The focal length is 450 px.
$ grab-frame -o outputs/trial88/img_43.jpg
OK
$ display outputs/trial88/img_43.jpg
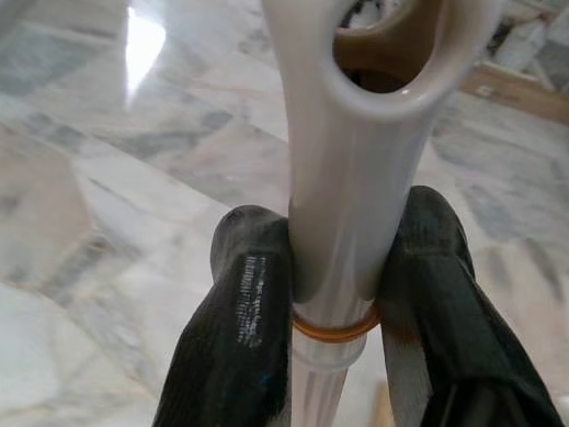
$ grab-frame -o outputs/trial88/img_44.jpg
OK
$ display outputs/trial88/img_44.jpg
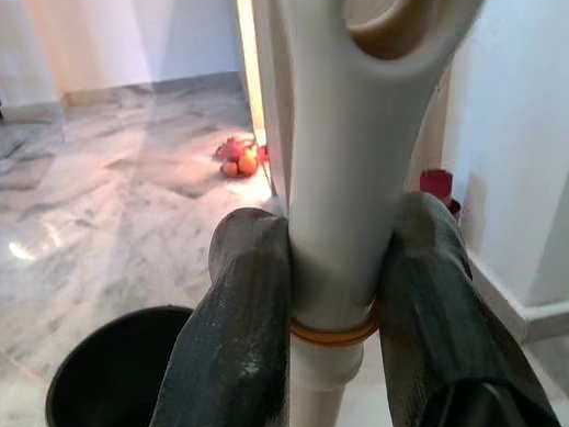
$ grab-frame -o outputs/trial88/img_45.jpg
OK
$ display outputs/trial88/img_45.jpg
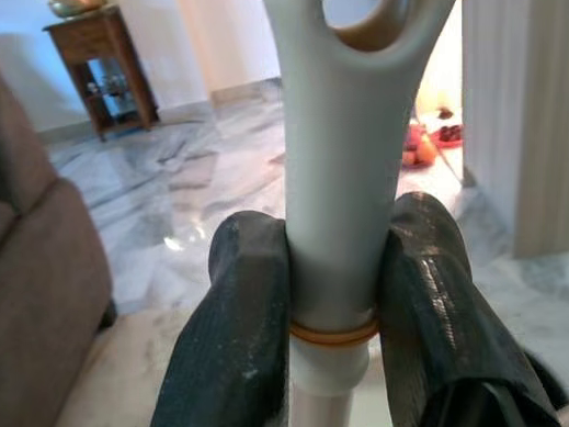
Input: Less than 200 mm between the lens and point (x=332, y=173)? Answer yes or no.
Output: yes
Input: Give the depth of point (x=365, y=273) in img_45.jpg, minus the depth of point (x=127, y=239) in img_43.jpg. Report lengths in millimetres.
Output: -815 mm
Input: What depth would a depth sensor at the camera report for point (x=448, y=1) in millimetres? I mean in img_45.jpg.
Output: ~63 mm
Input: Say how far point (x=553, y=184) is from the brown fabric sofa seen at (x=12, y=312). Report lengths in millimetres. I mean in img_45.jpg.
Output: ~1163 mm
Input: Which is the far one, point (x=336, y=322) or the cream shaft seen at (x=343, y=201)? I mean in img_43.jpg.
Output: point (x=336, y=322)
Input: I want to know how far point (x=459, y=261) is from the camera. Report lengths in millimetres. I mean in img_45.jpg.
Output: ~79 mm
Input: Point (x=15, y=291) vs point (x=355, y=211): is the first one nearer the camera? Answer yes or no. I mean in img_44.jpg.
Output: no
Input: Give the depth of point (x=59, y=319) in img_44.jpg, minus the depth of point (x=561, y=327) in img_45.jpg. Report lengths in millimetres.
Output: 257 mm
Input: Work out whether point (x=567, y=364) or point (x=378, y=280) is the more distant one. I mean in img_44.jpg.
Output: point (x=567, y=364)
